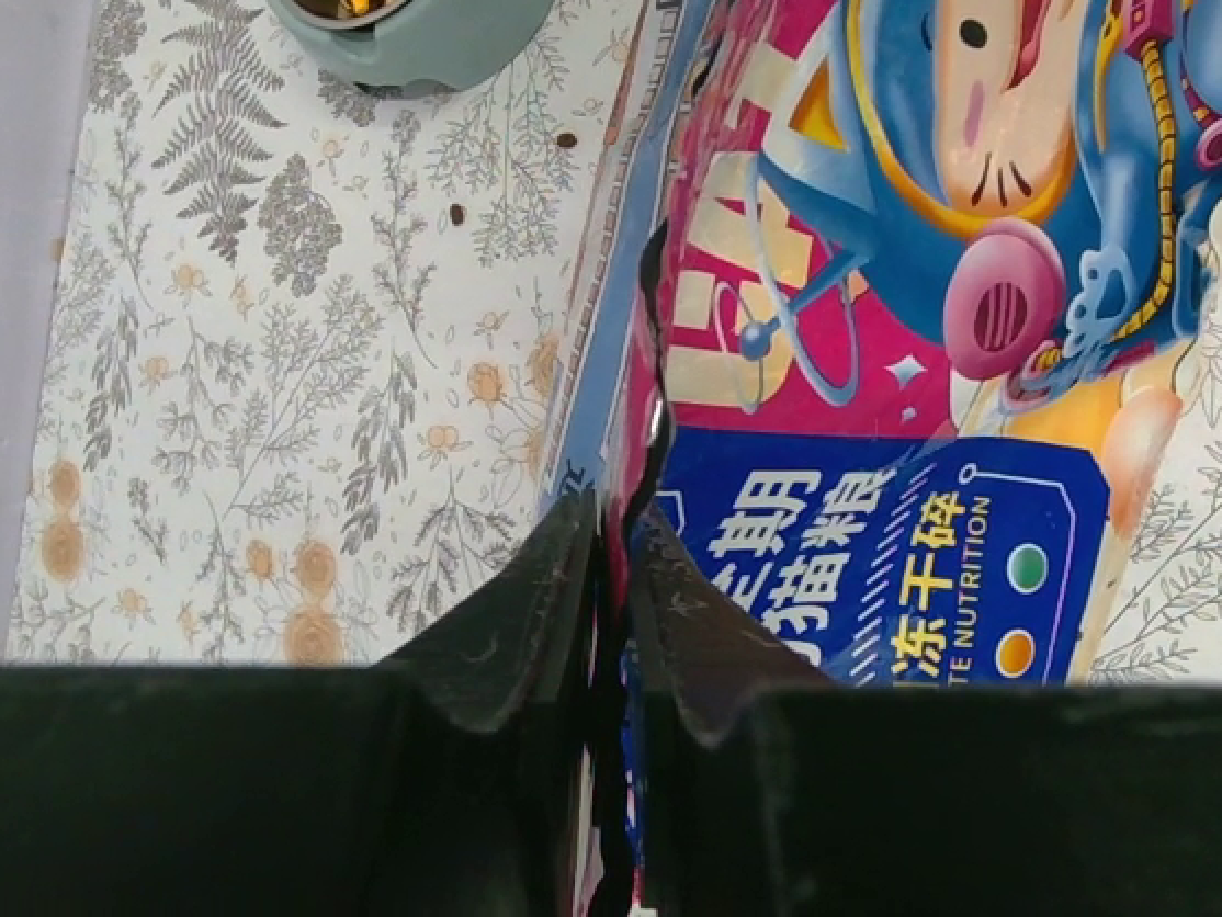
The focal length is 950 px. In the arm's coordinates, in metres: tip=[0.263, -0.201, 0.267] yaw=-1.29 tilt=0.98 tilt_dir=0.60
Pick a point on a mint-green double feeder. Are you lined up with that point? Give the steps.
Mint-green double feeder: at (448, 34)
Going straight down, the gripper lands at: (876, 471)
Gap right in the picture ≈ -0.179 m
Gap up in the picture ≈ 0.193 m
Picture right, in the arm's axes = (cos(yaw), sin(yaw)) = (cos(-1.29), sin(-1.29)) = (0.277, -0.961)
Picture up, in the arm's axes = (-sin(yaw), cos(yaw)) = (0.961, 0.277)
Move = gap right × picture right + gap up × picture up = -0.179 × (0.277, -0.961) + 0.193 × (0.961, 0.277) = (0.136, 0.225) m
Goal = tip + move = (0.263, -0.201) + (0.136, 0.225) = (0.399, 0.024) m
Length of the move = √(0.136² + 0.225²) = 0.263 m
Lined up (within 0.02 m)? 0.263 ≥ 0.02, so no
